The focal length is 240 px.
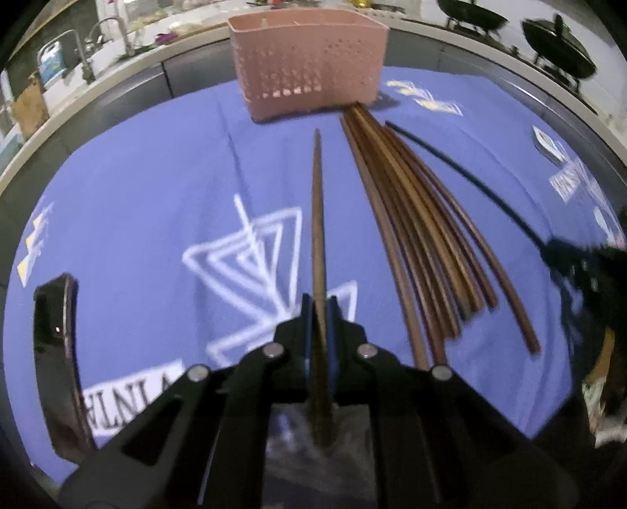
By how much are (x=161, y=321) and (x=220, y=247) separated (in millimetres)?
60

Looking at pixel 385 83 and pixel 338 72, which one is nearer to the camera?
pixel 338 72

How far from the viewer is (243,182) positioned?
6.76 inches

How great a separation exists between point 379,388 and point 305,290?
0.08 meters

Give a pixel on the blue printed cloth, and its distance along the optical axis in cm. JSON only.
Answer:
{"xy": [137, 176], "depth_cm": 18.5}

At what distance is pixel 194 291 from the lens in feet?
0.42

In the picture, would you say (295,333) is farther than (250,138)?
No

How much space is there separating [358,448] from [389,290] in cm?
9.0

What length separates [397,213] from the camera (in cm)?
15.7

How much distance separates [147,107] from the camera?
18.85 inches

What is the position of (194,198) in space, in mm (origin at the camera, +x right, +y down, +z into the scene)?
(-93, -37, 164)

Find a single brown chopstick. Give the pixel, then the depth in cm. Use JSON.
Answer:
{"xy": [318, 219], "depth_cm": 15.3}

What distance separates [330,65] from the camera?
0.629 ft

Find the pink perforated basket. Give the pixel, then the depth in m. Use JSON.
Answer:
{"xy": [310, 67], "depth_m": 0.186}

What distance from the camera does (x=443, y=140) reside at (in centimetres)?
21.2

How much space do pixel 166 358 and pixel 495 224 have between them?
0.25m

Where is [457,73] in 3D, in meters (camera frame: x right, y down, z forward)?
(0.434, -0.543, 0.509)

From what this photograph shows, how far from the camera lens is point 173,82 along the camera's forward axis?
1.566 ft

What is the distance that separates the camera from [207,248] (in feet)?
0.46

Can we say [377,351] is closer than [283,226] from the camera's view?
Yes
